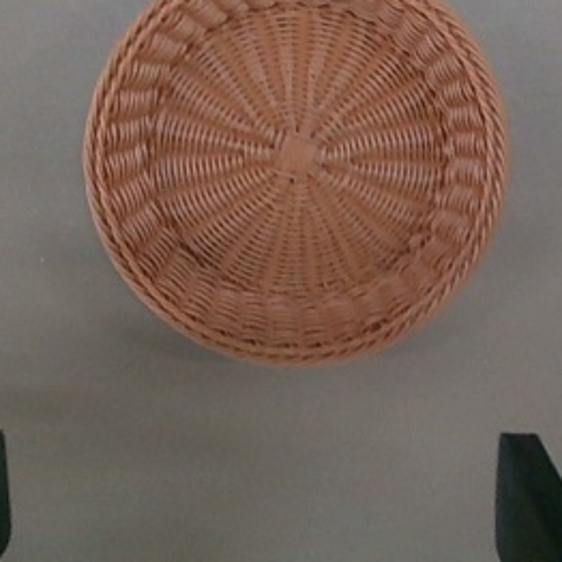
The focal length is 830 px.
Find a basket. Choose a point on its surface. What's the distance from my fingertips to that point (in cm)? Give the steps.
Where the fingertips would meet: at (259, 445), depth ≈ 16.3 cm
Basket: at (294, 157), depth ≈ 61.9 cm
Ahead = object depth - fingertip depth = 61.9 - 16.3 = 45.6 cm
Right of the fingertips ≈ -0.7 cm
Down from the fingertips ≈ -6.8 cm
Straight-line distance = √(ahead² + right² + down²) = √(45.6² + (-0.7)² + (-6.8)²) = 46.1 cm
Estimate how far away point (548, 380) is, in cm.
66.8
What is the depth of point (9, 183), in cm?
62.6
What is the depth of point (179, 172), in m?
0.618
